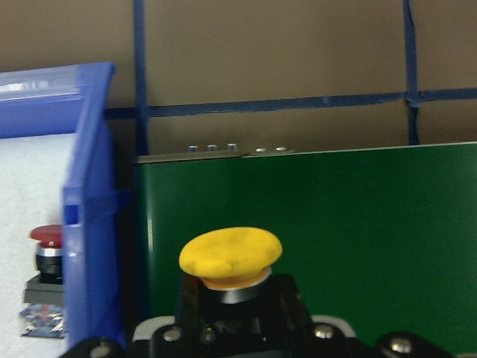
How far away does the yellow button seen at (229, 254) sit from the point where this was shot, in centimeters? 14.7 centimeters
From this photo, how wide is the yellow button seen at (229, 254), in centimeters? 3.8 centimeters
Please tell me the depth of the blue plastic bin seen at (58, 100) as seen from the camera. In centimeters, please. 29.5 centimeters
